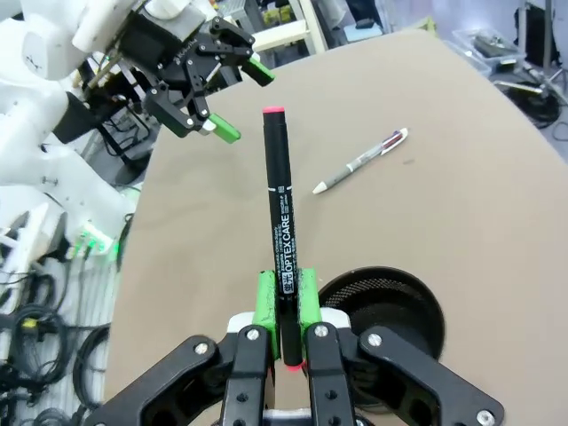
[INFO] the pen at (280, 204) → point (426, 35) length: 58.7 cm
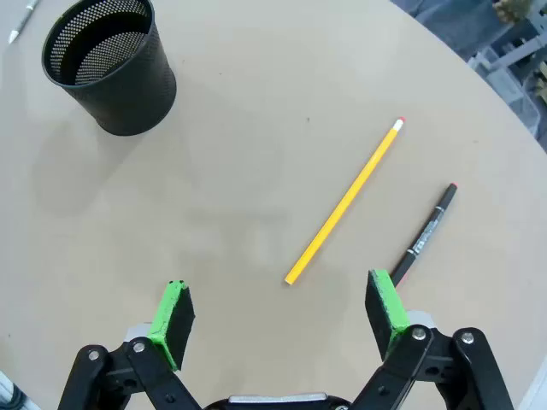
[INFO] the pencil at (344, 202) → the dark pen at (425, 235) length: 8.5 cm
